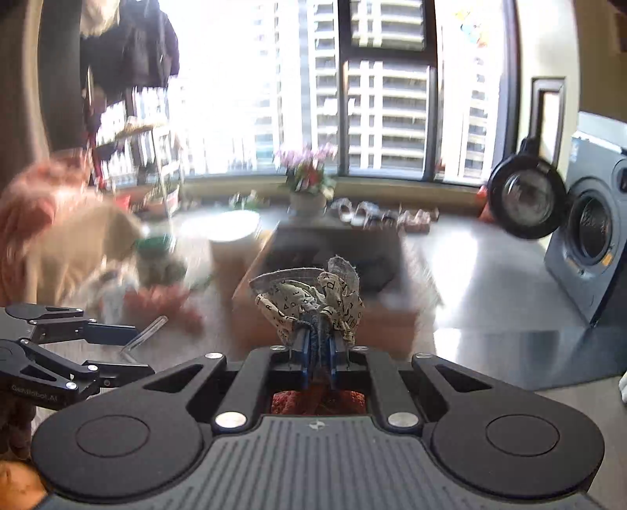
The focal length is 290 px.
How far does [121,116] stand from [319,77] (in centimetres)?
202.8

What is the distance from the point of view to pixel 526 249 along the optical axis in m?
1.611

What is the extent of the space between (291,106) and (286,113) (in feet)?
0.238

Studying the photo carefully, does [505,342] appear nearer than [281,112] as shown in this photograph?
Yes

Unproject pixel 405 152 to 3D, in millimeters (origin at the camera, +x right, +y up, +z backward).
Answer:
(695, 912, -2152)

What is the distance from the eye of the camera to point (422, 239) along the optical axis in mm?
1770

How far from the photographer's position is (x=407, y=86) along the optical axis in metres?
1.851

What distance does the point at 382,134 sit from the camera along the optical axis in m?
2.114

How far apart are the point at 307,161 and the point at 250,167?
786 mm

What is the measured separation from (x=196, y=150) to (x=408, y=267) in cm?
263.7

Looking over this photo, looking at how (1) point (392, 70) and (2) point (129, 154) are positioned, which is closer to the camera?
(1) point (392, 70)

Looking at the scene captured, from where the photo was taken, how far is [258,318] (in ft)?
1.009

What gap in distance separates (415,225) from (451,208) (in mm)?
540

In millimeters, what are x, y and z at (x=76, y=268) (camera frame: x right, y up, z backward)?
(-455, -4, -404)

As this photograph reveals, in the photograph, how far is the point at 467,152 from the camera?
2.055 meters

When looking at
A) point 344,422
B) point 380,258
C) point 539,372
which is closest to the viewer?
point 344,422

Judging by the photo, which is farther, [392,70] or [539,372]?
[392,70]

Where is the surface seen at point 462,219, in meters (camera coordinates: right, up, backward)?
(1.091, 0.353, -2.020)

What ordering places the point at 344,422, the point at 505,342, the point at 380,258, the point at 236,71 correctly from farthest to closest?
the point at 236,71
the point at 505,342
the point at 380,258
the point at 344,422

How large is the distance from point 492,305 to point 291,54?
225.1cm

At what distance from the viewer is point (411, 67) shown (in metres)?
1.754

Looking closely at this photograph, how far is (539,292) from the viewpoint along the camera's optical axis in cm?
122.6

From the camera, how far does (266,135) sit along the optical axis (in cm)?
229.5
